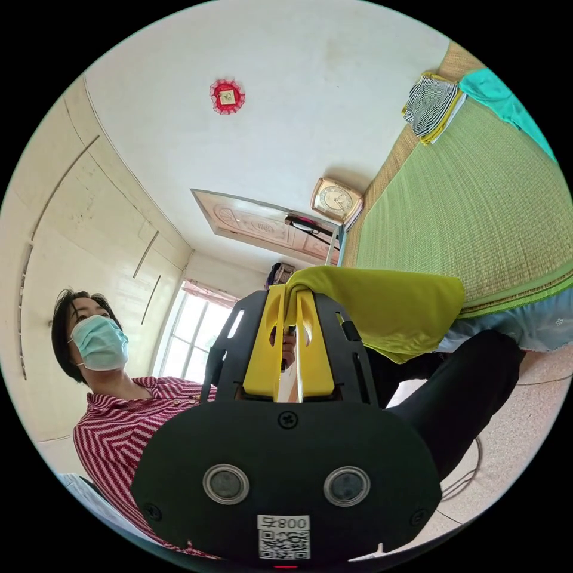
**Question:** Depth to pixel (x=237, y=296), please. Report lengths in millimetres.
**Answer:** 3210 mm

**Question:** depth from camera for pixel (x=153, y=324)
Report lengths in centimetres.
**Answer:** 260.5 cm

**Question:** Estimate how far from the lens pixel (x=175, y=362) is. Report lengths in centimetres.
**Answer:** 297.6 cm

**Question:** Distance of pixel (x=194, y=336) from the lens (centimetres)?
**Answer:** 313.0 cm

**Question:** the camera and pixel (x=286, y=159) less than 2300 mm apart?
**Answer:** yes

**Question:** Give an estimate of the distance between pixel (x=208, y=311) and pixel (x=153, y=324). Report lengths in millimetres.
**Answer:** 1185 mm

